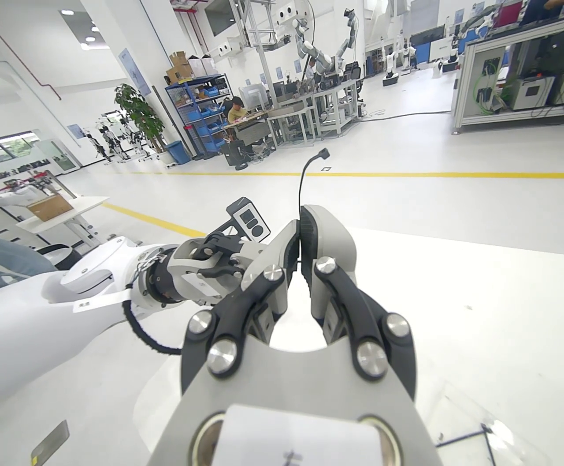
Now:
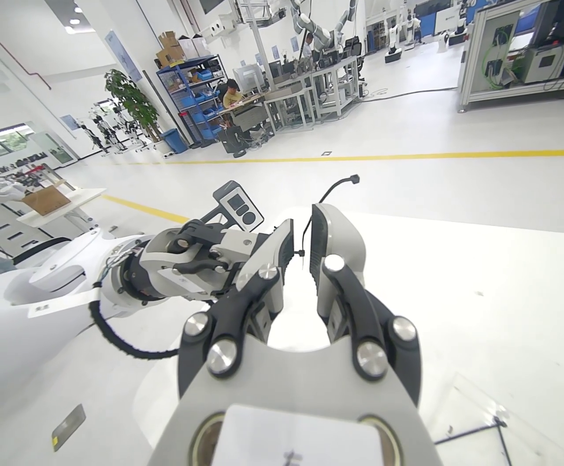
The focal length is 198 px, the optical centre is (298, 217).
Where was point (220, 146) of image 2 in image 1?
[222, 158]
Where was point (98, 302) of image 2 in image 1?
[129, 301]
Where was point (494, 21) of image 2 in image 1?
[482, 54]
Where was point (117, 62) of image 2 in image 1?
[128, 77]
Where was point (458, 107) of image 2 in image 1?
[451, 129]
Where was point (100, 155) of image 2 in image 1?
[103, 164]
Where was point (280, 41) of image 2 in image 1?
[284, 63]
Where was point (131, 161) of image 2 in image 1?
[133, 170]
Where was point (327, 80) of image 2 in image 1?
[327, 101]
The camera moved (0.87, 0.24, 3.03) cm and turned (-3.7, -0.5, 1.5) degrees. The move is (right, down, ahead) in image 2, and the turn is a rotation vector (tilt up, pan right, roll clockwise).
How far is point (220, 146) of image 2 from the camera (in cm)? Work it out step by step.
Match in image 1: (222, 158)
Lens distortion: small
With the camera's turn undone = (222, 158) rotated by (3.7, 0.5, -1.5) degrees = (221, 146)
Parallax in x = 221 - 220 = 1 px, too small to triangulate
Depth ~ 451.3 cm
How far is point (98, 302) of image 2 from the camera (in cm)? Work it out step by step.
Match in image 1: (129, 301)
Lens distortion: small
With the camera's turn undone = (129, 301) rotated by (3.7, 0.5, -1.5) degrees = (138, 290)
Parallax in x = 138 - 98 = 40 px
Pixels from centre = 138 - 298 = -160 px
Depth = (focal length * move right - pixels from centre * move ahead) / parallax = (198 * 0.87 - (-160) * 3.03) / 40 = (172.26 - (-484.8)) / 40 = 657.06 / 40 = 16.4 cm
